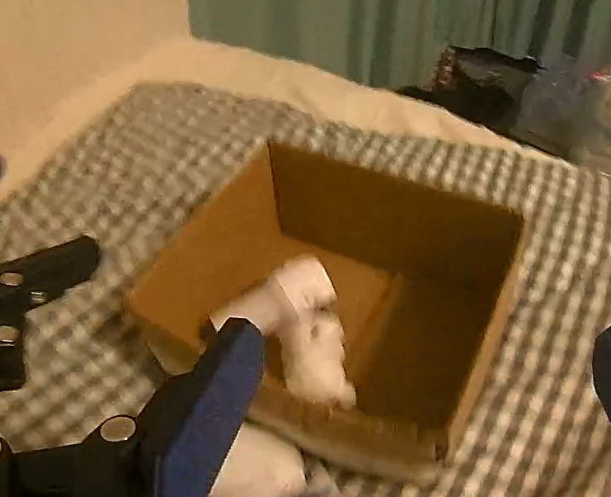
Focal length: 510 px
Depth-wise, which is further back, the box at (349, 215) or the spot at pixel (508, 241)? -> box at (349, 215)
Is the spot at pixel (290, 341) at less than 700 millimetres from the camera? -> Yep
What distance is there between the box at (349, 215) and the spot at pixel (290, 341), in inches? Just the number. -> 5
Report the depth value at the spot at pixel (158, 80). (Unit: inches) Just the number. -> 32
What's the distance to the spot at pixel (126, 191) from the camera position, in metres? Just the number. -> 0.53
